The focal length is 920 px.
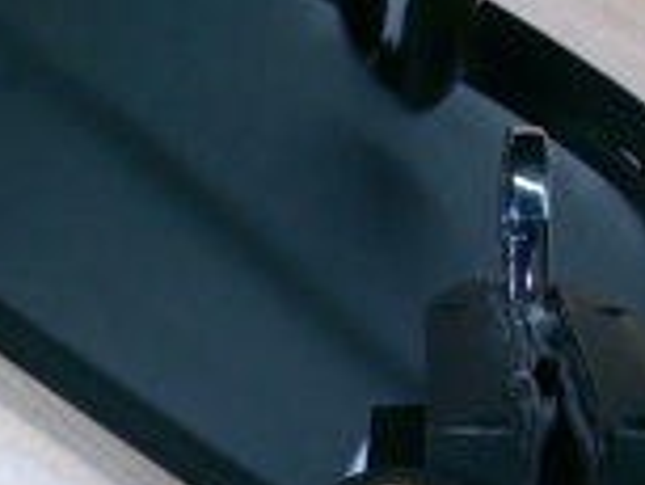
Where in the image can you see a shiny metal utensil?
(524, 212)

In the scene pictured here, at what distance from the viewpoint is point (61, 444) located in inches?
10.49

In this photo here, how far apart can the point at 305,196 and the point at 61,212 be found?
72mm

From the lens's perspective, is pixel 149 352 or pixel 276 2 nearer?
pixel 149 352

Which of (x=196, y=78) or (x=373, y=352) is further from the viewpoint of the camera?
(x=196, y=78)

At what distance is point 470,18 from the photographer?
0.690ft

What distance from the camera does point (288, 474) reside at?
0.256 m

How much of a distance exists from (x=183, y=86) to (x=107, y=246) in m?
0.054

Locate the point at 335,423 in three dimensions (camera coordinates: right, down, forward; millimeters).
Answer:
(4, 52, 259)

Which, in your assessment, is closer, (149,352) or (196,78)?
(149,352)

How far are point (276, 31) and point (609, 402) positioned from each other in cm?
23.5

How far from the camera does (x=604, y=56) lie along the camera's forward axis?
28.8cm

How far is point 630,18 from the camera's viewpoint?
291mm

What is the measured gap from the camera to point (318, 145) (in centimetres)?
28.4

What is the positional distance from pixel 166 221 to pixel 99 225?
0.020 meters

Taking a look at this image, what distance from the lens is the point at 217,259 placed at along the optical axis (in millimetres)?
277

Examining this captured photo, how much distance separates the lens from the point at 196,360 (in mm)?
269

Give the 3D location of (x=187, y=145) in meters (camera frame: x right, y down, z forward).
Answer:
(-0.039, -0.028, 0.288)
